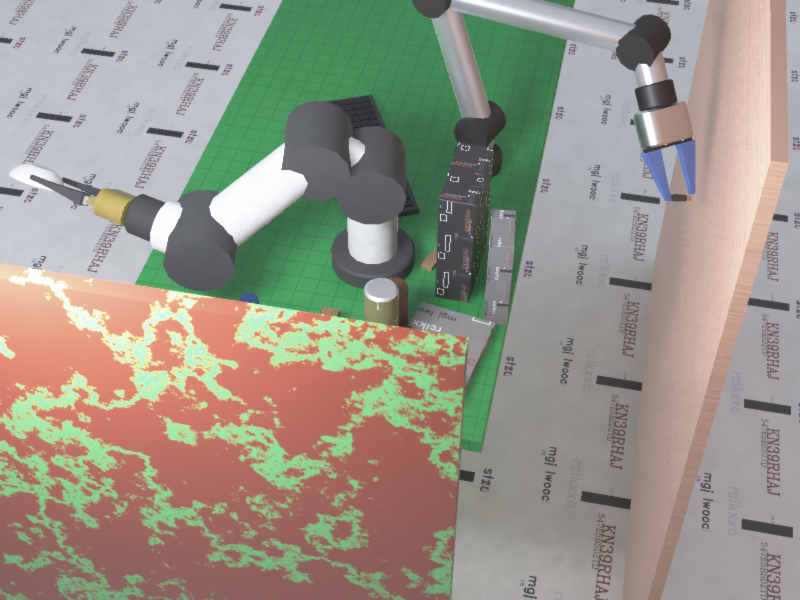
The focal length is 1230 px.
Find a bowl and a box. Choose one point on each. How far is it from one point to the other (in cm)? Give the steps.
Bowl: pixel (37, 171), depth ≈ 196.6 cm
Box: pixel (499, 266), depth ≈ 192.8 cm
Offset across the image ≈ 75.0 cm
Depth offset = 196.6 − 192.8 = 3.8 cm
Straight-line distance = √(offset across the image² + depth offset²) = √(75.0² + 3.8²) = 75.1 cm
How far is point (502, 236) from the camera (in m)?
1.913
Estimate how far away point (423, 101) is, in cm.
245.3
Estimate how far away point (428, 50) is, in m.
2.579
